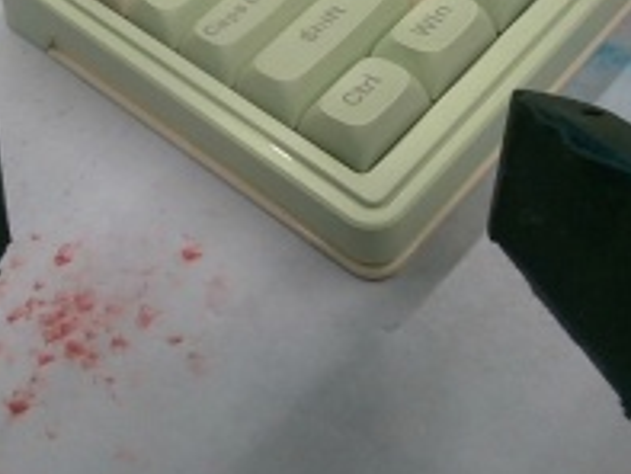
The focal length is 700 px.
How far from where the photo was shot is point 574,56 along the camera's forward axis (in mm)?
166

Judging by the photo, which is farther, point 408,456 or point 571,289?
point 408,456

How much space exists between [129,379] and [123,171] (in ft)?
0.182

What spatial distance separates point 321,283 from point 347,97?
0.041 meters

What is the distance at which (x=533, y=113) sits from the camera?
9.9 centimetres

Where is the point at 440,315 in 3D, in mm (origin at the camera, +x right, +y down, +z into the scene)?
(25, 16, 148)

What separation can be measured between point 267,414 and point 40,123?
0.105 m

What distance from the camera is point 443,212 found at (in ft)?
0.508

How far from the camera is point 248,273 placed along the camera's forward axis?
6.18 inches

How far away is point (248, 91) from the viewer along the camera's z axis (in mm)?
150

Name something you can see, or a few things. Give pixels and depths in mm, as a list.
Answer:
- key legends [321,36]: 149 mm

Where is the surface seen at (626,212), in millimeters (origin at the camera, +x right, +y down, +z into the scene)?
(35, -3, 85)

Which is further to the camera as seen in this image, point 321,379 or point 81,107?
point 81,107

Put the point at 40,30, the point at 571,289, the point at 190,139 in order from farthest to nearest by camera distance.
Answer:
the point at 40,30 > the point at 190,139 > the point at 571,289

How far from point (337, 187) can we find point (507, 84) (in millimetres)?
43

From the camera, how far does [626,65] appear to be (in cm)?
17.3

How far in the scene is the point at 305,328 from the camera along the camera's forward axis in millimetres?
149

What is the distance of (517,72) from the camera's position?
0.152 metres
